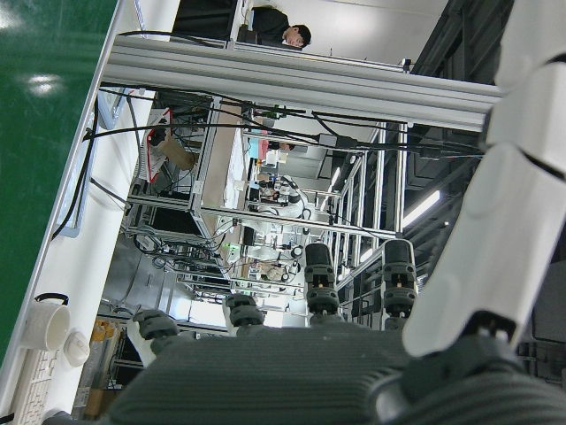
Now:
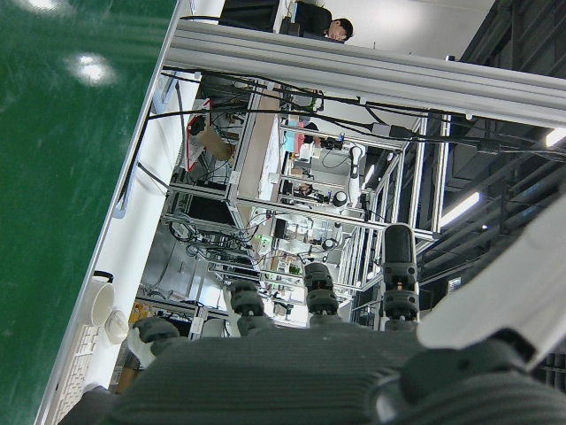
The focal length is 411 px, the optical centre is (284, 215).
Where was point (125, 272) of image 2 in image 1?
[82, 292]
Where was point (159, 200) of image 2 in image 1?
[117, 215]
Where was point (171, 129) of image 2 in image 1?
[126, 143]
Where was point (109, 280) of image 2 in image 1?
[64, 302]
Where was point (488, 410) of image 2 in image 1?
on the gripper
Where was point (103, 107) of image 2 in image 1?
[30, 134]
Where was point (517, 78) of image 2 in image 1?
[454, 86]
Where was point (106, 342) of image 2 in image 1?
[66, 365]
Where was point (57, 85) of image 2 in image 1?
out of view
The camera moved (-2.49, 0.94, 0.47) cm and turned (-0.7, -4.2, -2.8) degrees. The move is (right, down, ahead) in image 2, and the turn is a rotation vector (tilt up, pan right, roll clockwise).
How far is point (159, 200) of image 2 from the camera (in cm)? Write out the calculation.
Same point in image 1: (117, 215)
Lens distortion: small
With the camera's turn undone = (117, 215) rotated by (0.7, 4.2, 2.8) degrees = (151, 203)
Parallax in x = 151 − 159 = -8 px, too small to triangulate
Depth ≈ 122.0 cm
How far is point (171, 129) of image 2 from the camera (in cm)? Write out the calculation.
Same point in image 1: (126, 143)
Lens distortion: small
With the camera's turn undone = (126, 143) rotated by (0.7, 4.2, 2.8) degrees = (163, 133)
Parallax in x = 163 − 171 = -8 px, too small to triangulate
Depth ≈ 118.5 cm
